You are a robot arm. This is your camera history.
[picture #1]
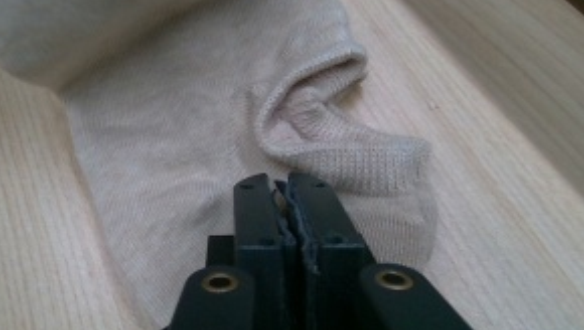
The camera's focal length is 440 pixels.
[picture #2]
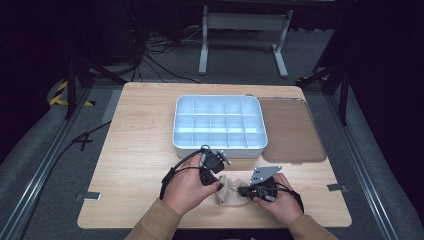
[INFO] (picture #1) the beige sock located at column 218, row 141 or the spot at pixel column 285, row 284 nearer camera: The spot at pixel column 285, row 284
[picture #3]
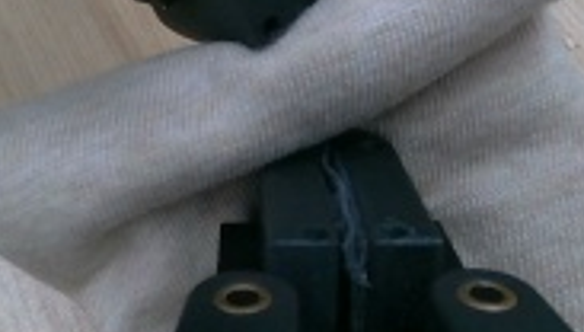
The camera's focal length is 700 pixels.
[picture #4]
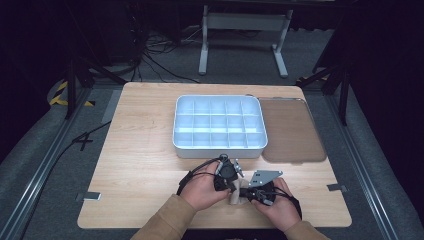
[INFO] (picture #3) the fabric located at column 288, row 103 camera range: 8 cm
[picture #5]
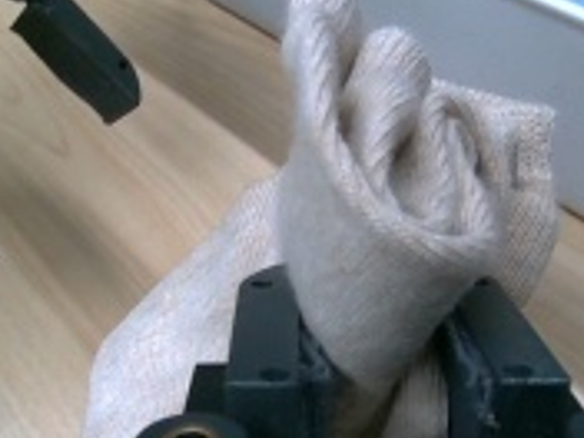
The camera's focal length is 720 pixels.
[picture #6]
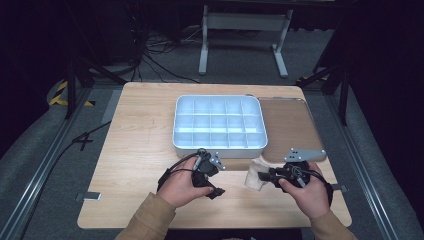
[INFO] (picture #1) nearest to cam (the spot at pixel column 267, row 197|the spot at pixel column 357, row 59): The spot at pixel column 267, row 197
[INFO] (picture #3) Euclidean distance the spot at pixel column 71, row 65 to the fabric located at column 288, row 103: 7 cm
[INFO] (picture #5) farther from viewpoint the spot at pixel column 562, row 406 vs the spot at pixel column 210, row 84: The spot at pixel column 210, row 84
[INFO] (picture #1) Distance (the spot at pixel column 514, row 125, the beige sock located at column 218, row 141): 9 cm
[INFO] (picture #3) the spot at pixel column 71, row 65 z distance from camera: 13 cm
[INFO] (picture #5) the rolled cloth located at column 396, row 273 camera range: 7 cm
